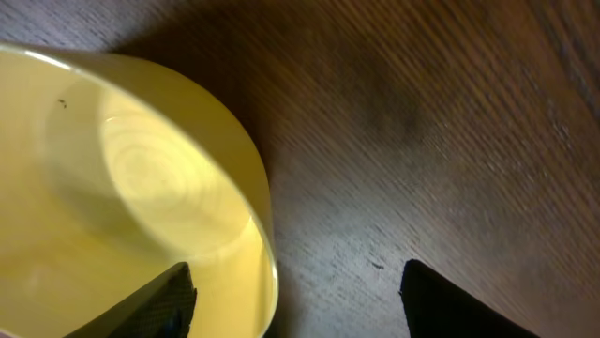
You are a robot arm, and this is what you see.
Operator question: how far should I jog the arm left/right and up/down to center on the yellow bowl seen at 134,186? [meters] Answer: Left: 0.070 m, then up: 0.010 m
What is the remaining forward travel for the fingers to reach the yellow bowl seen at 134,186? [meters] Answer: Approx. 0.041 m
